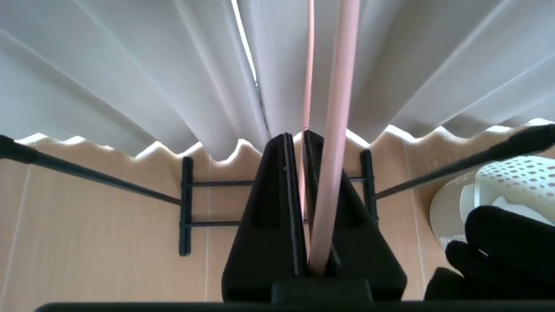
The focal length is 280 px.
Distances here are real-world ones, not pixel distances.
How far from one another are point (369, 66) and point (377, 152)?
0.56 meters

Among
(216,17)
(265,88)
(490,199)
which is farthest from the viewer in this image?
(490,199)

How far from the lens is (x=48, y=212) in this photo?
1.21 m

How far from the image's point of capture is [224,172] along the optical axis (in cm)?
121.7

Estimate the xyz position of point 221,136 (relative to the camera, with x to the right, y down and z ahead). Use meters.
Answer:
(-0.197, -0.072, 1.045)

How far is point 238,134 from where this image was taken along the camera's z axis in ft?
3.65

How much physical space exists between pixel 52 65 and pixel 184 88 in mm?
265

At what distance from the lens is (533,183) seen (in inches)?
37.87

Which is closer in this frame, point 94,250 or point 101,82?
point 101,82

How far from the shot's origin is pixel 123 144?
113.1 centimetres

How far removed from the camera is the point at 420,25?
0.55 m

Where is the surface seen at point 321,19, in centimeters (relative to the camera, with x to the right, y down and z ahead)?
(8.3, -25.0, 52.1)

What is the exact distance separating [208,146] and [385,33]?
2.274 feet

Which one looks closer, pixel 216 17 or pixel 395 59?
pixel 216 17

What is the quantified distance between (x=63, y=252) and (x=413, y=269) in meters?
1.38

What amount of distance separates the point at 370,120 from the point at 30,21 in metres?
0.90

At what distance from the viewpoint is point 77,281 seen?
1106 millimetres

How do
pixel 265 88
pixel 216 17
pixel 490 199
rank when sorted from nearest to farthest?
pixel 216 17, pixel 265 88, pixel 490 199

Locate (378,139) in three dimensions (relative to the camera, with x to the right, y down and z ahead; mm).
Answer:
(439, -74, 1219)

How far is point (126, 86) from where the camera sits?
2.289 ft

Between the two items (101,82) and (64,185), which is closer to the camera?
(101,82)

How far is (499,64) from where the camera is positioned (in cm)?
65.9

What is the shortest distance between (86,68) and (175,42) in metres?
0.22
